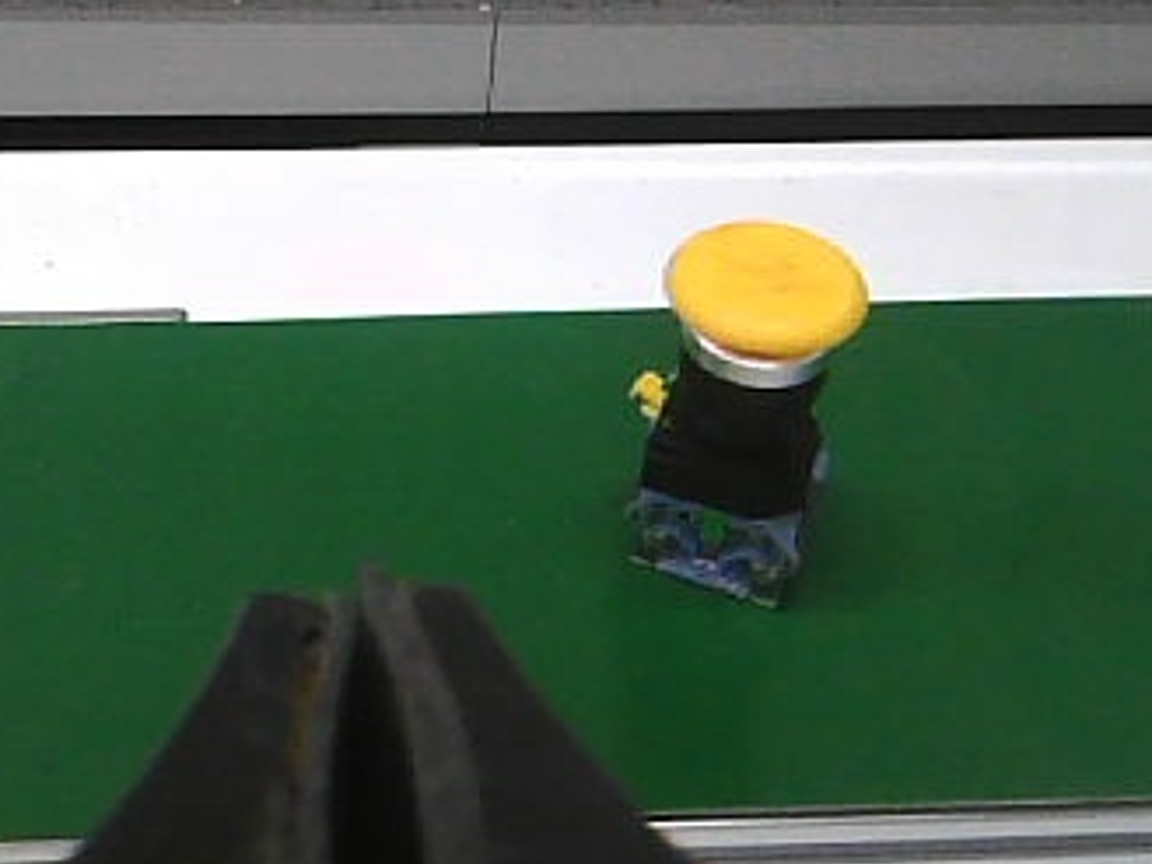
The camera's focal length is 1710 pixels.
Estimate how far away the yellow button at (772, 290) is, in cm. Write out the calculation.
Real size ≈ 3.9 cm
Edges: (667, 290), (866, 290)
Apparent size = 866 - 667 = 199 px
Distance = focal length × real size / apparent size = 1710 × 3.9 / 199 = 33.5 cm
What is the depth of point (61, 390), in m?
0.418
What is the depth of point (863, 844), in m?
0.325
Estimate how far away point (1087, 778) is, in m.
0.332
